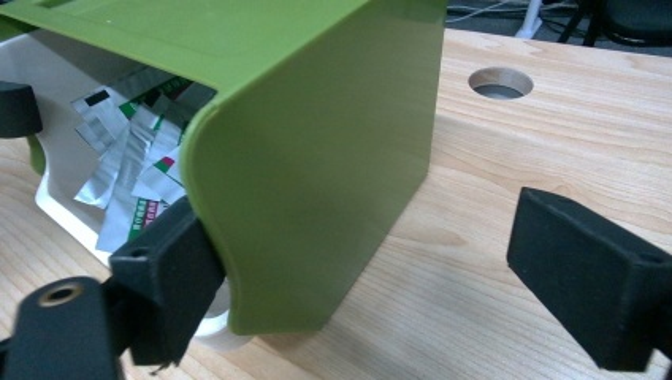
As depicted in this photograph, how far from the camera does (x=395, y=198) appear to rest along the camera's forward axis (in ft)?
0.60

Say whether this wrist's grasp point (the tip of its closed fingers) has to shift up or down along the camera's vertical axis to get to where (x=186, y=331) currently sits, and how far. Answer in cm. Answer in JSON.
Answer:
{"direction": "down", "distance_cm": 2.2}

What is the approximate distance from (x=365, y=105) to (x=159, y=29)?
0.07 meters

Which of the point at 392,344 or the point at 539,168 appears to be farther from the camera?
the point at 539,168

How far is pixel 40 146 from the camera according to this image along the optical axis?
0.503 feet

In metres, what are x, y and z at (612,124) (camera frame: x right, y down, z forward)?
(0.191, -0.045, 0.236)

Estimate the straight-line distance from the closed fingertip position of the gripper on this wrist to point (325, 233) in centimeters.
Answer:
2.2

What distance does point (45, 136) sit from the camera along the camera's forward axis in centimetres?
15.2

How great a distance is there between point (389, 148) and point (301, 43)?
78mm

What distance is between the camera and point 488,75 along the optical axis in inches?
12.01

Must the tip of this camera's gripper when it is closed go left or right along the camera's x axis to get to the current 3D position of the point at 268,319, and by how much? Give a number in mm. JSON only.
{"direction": "left", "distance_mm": 31}

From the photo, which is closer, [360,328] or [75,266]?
[360,328]

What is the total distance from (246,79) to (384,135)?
0.08 metres

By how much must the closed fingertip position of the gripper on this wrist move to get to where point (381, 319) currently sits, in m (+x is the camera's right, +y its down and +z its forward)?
(0.013, 0.055, 0.052)

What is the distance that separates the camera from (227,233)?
7.9 cm

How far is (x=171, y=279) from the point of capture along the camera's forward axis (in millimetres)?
62

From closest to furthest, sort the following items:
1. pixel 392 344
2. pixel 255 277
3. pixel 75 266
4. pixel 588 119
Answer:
pixel 255 277 → pixel 392 344 → pixel 75 266 → pixel 588 119

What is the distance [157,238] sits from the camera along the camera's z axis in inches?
2.46

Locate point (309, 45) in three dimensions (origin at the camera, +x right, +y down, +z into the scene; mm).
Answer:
(-6, -35, 83)

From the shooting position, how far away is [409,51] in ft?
0.44

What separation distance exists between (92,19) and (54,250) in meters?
0.18

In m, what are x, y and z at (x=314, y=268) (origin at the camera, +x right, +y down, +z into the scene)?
(-0.008, 0.030, 0.131)

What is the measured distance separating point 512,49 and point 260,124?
32.1 centimetres

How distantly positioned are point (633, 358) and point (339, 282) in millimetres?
109

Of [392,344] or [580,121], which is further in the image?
[580,121]

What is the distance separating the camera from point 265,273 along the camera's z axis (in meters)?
0.10

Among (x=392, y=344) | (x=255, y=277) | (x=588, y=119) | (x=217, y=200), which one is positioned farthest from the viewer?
(x=588, y=119)
